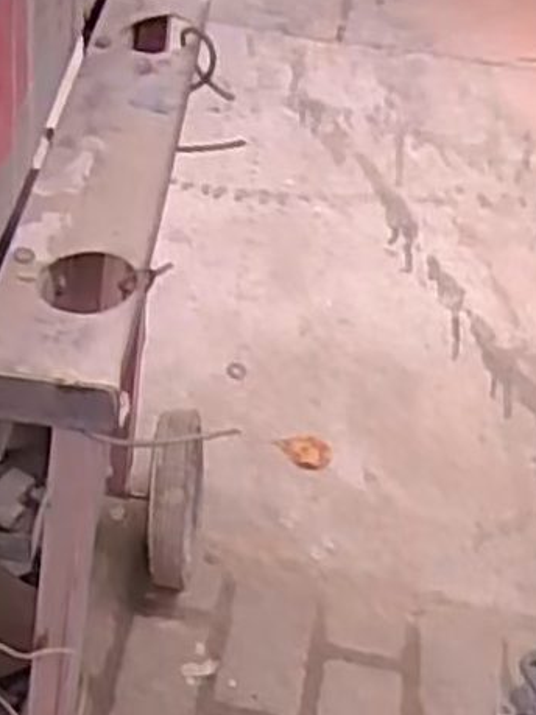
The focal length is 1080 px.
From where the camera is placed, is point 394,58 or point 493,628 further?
point 394,58

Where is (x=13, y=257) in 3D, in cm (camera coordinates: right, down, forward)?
(-13.3, -5.2, 56.5)

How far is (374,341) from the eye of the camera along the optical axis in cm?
140.9

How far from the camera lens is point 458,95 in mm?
1710

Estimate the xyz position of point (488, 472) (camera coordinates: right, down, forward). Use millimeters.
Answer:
(260, 138, 1296)

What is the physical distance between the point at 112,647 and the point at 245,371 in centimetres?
41.4

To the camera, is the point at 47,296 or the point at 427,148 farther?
the point at 427,148

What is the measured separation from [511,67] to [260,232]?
532 millimetres

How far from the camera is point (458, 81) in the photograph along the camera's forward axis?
1734 millimetres

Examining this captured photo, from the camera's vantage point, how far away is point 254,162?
1571 mm

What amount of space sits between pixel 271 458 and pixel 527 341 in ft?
1.26

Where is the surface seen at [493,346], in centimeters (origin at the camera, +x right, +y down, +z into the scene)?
(28.6, -1.1, 142.0)

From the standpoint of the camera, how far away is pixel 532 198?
63.21 inches

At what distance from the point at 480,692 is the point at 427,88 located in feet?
3.15

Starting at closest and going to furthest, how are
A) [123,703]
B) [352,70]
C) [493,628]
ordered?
1. [123,703]
2. [493,628]
3. [352,70]

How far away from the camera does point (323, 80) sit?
5.612 ft

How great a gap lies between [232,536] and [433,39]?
3.174ft

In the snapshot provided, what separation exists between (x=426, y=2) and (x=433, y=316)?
0.72m

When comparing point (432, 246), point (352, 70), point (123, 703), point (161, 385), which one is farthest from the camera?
point (352, 70)

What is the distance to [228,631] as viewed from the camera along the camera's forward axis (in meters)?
1.11

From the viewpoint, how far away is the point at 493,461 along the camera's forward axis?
1309 mm

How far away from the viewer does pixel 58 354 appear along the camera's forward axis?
0.51 m
